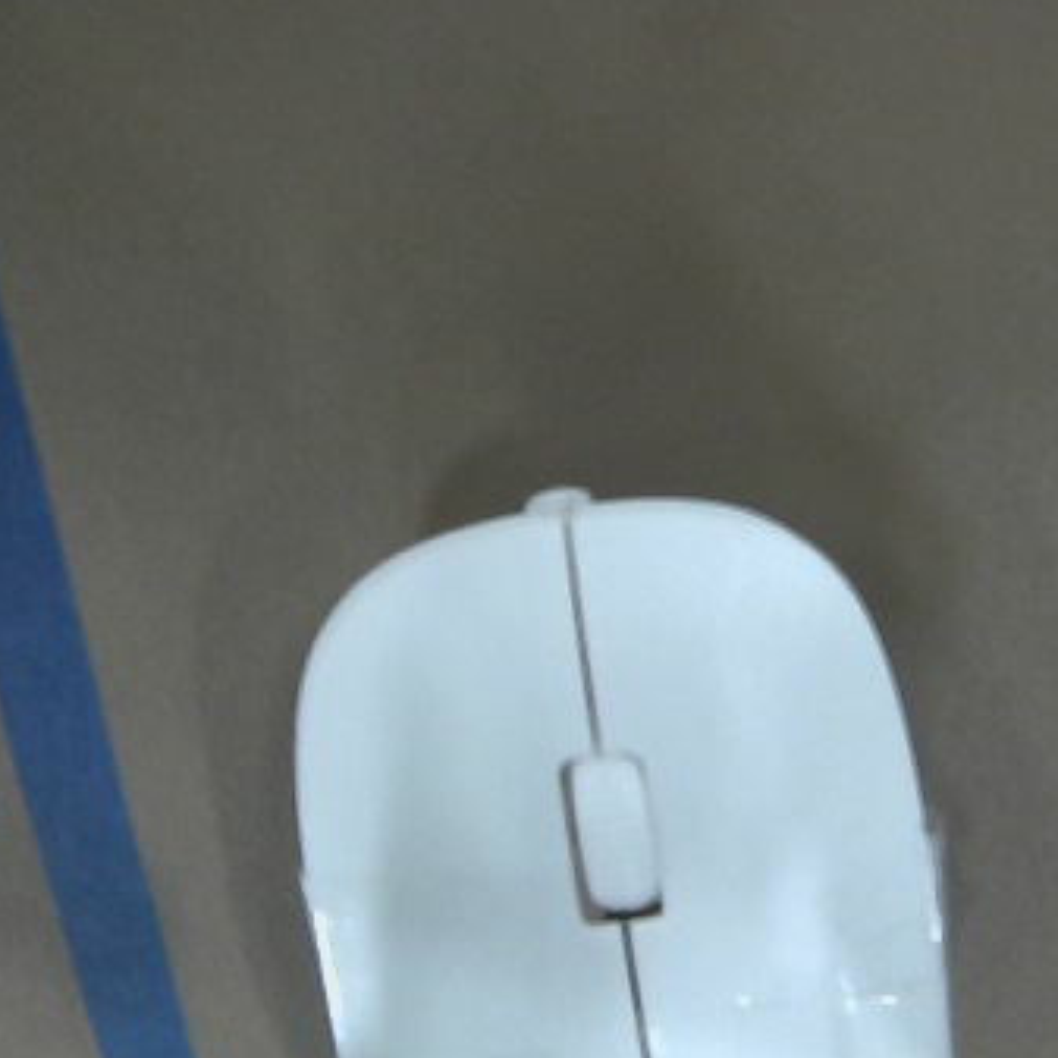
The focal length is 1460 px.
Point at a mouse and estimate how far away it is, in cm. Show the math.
Position in the image: (623, 861)
Edge pixels: (299, 827), (930, 827)
Apparent span = 930 - 299 = 631 px
Physical span ≈ 5.7 cm
Depth = focal length * physical span / apparent span = 1460 * 5.7 / 631 = 13.2 cm
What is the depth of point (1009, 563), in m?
0.147
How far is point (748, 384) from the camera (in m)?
0.138
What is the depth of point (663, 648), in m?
0.126
